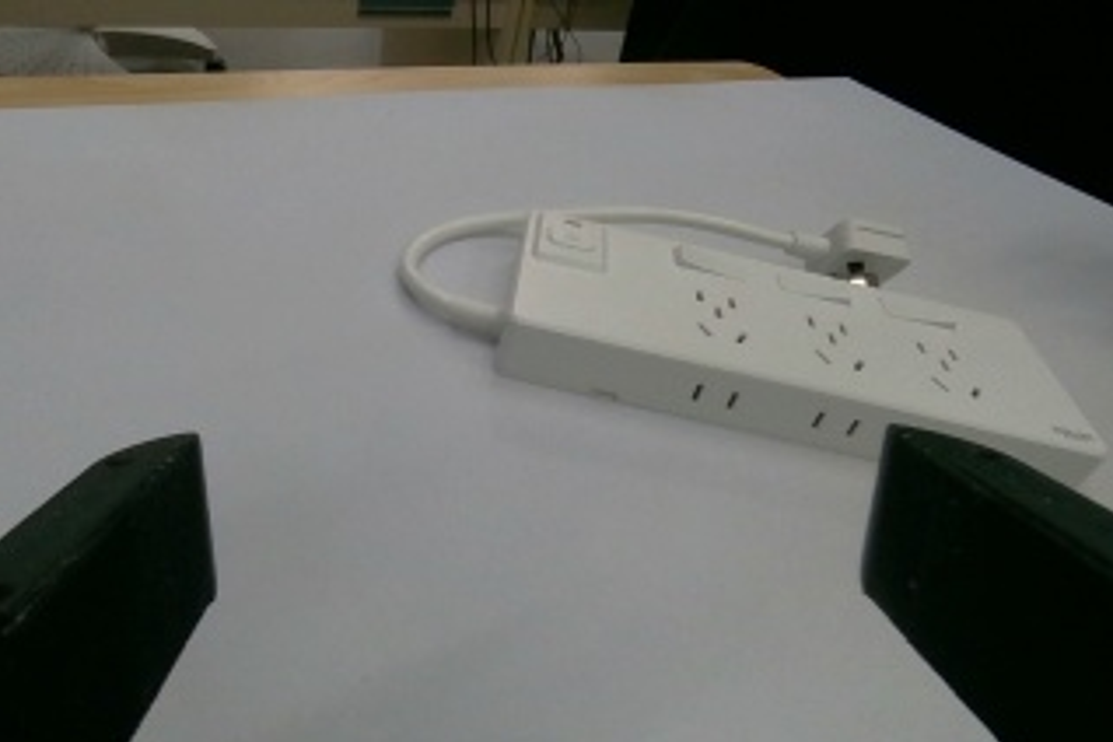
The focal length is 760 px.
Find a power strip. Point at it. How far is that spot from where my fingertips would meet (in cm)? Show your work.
Where the fingertips would meet: at (523, 470), depth ≈ 11.4 cm
Power strip: at (677, 327), depth ≈ 27.1 cm
Forward = object depth - fingertip depth = 27.1 - 11.4 = 15.7 cm
Right of the fingertips ≈ 6.8 cm
Down from the fingertips ≈ -4.1 cm
Distance = √(forward² + right² + down²) = √(15.7² + 6.8² + (-4.1)²) = 17.6 cm
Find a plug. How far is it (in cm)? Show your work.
Location: (859, 253)
Edge pixels: (792, 253), (908, 253)
Span in the image = 908 - 792 = 116 px
True span ≈ 4.9 cm
Distance from the camera = focal length · true span / span in the image = 760 · 4.9 / 116 = 32.1 cm
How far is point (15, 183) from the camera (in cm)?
31.4
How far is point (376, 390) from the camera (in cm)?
25.5
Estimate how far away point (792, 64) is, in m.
1.235
